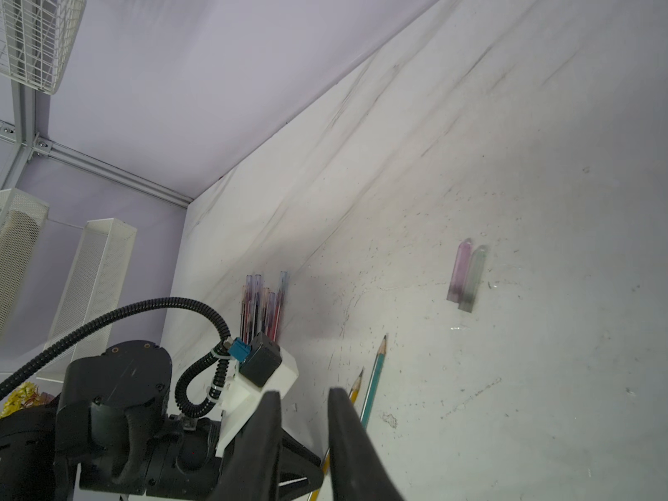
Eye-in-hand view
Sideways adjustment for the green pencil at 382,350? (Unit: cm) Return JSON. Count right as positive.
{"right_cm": 7.7}
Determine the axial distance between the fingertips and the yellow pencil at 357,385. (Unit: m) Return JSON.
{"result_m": 0.134}
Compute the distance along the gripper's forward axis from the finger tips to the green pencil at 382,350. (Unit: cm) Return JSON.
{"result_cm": 13.8}
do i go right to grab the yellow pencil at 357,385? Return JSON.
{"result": true}
